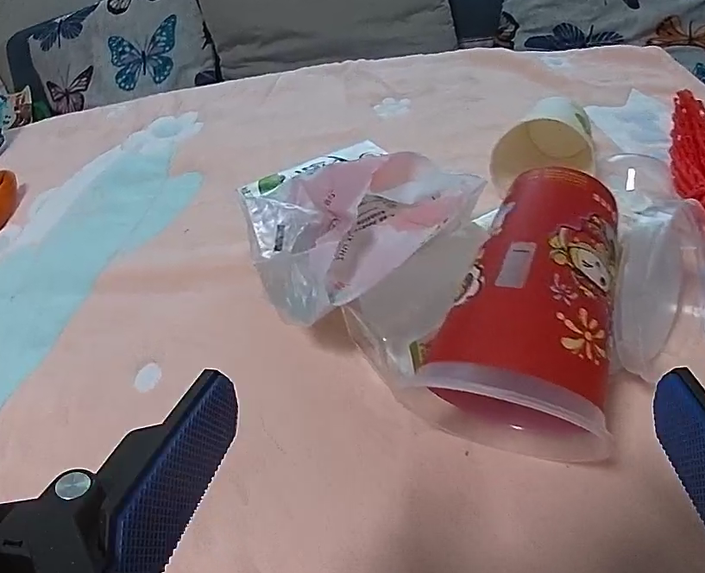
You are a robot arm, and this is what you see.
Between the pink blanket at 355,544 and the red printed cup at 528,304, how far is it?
129mm
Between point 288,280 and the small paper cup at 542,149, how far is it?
188mm
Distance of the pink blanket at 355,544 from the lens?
216mm
